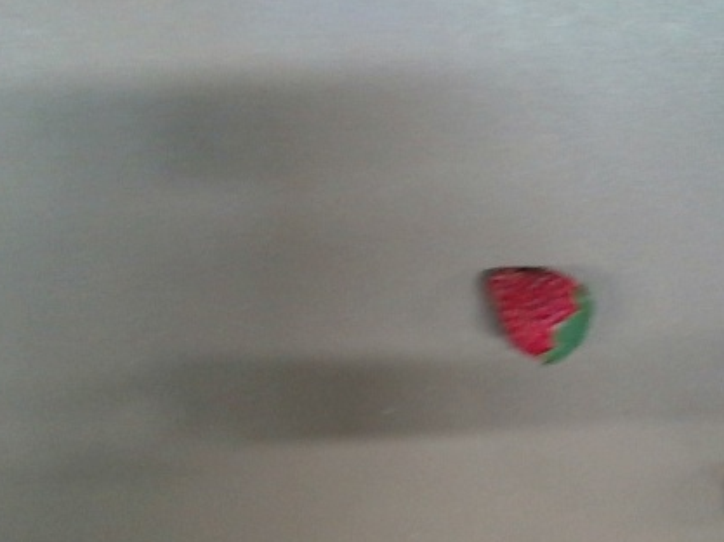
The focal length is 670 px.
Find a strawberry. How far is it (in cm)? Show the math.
Location: (544, 310)
Opposite edges: (497, 315), (591, 315)
Span in pixels = 591 - 497 = 94 px
True span ~ 3.3 cm
Depth = focal length * true span / span in pixels = 670 * 3.3 / 94 = 23.5 cm
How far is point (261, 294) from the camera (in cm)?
24.6
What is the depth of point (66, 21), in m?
0.210
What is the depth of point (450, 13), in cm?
21.0
